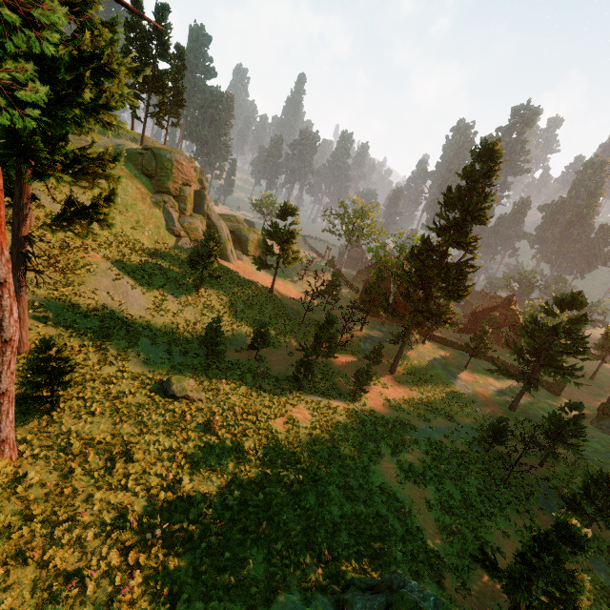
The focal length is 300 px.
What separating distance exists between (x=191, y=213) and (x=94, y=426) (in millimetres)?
32672

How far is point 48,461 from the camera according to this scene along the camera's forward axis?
10.4 meters

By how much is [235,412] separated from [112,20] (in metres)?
19.4

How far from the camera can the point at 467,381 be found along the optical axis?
122 feet

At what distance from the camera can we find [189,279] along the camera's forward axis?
30375 millimetres

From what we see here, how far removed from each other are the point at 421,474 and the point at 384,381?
43.8 ft

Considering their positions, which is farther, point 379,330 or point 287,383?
point 379,330

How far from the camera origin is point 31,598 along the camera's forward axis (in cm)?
697

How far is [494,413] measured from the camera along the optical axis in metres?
32.6

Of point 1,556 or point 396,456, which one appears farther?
point 396,456

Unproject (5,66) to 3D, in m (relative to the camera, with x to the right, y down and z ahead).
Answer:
(-4.98, -3.96, 5.06)

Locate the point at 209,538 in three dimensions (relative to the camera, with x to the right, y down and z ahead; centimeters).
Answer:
(-309, 755, 984)

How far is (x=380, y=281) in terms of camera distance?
125 ft

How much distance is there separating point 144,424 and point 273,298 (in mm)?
25424

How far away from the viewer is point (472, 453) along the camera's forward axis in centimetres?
2447

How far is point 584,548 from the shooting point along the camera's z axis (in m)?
11.1

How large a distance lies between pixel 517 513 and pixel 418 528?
8.27 m

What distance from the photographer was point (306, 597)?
9.69 m

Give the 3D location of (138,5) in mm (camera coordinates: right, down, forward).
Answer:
(-22579, -40695, 41406)

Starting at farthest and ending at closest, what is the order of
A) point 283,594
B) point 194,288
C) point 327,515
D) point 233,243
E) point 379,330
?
point 233,243 > point 379,330 > point 194,288 > point 327,515 > point 283,594

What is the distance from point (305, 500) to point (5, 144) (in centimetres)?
1655

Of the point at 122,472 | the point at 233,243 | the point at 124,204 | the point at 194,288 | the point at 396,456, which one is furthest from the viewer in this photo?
the point at 233,243

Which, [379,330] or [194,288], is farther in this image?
[379,330]
